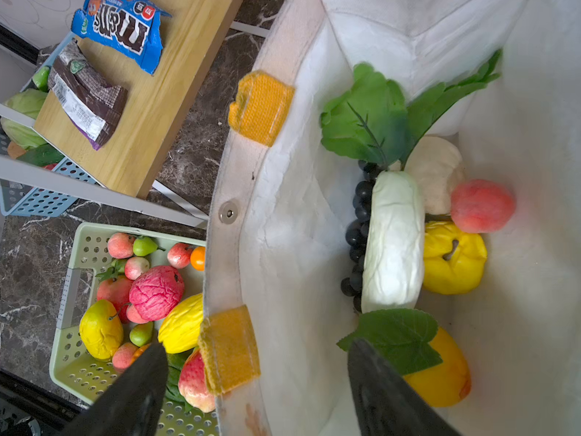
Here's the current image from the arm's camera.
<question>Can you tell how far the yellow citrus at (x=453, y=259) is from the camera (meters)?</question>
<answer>The camera is 0.213 m from the yellow citrus at (x=453, y=259).</answer>
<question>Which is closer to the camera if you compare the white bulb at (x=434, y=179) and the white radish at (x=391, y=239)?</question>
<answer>That's the white radish.</answer>
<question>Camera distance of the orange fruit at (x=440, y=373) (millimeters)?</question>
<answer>About 196 mm.</answer>
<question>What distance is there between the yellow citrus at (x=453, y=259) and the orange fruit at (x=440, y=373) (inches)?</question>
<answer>approx 3.4 in</answer>
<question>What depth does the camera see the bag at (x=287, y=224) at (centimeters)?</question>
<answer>20.8 cm or so.</answer>
